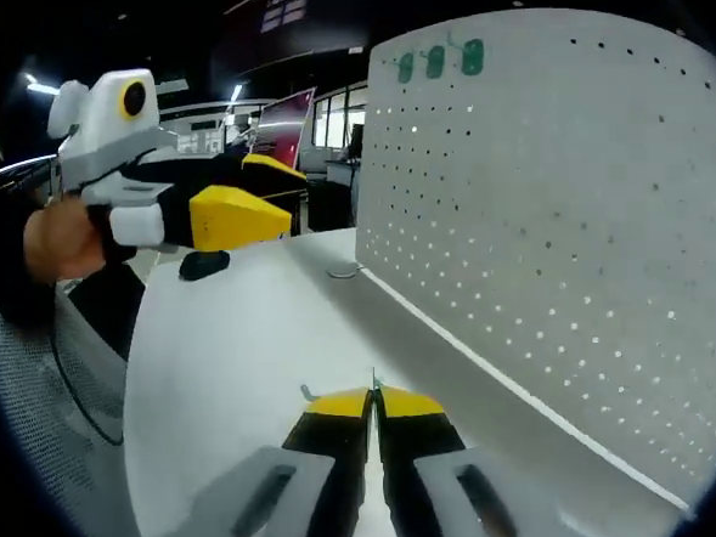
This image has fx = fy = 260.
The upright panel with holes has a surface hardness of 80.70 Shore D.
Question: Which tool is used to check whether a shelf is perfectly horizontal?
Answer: A spirit level

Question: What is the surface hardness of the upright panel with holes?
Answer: 80.70 Shore D

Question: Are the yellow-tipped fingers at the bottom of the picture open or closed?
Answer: They look closed, with the two tips pressed together.

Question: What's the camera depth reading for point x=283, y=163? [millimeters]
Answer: 629 mm

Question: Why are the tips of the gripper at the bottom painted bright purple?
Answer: The tips aren't purple; they are yellow.

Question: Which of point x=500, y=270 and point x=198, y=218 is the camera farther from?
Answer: point x=500, y=270

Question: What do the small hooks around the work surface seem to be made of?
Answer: They seem to be made of metal.

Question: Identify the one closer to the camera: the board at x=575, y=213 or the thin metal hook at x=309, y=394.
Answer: the board

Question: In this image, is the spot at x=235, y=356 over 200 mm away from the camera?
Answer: yes

